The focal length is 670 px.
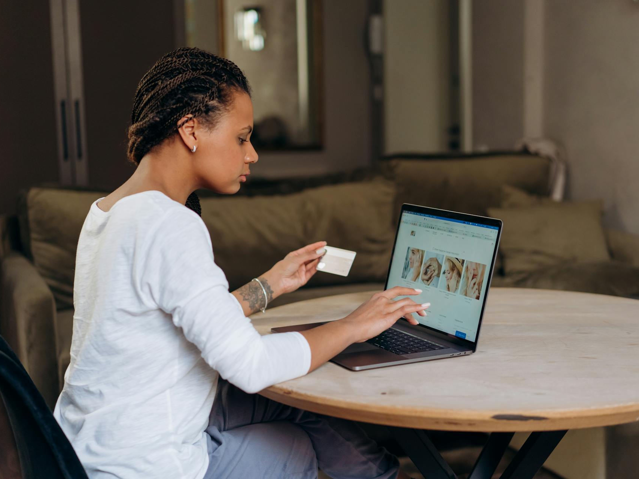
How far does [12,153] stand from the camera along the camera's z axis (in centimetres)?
330

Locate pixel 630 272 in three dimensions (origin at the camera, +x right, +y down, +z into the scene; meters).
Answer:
(1.13, 0.12, 2.40)

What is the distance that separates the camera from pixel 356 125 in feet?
19.0

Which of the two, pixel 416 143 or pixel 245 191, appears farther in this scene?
pixel 416 143

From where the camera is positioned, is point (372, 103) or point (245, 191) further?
point (372, 103)

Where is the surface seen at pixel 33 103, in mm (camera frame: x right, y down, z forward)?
(-1436, -684, 3374)

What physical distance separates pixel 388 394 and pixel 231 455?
1.10 feet

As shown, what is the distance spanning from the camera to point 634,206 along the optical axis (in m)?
2.93

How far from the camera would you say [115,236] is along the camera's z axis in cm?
101

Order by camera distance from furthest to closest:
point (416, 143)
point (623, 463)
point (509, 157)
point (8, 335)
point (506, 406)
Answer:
1. point (416, 143)
2. point (509, 157)
3. point (8, 335)
4. point (623, 463)
5. point (506, 406)

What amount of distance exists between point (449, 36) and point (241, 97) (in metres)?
4.36

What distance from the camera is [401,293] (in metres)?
1.19

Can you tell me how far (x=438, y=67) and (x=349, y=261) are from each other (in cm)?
413

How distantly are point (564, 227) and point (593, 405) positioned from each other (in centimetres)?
198

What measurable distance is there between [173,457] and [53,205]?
1.63m

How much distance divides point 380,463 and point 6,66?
9.39 ft

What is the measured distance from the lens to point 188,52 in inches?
45.1

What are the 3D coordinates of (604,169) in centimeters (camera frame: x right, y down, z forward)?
(135, -33, 313)

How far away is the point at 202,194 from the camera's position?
2.80 m

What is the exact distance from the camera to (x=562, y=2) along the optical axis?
3393mm

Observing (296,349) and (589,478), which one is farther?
(589,478)

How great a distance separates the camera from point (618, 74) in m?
2.99

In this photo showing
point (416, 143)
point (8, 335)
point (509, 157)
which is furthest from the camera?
point (416, 143)
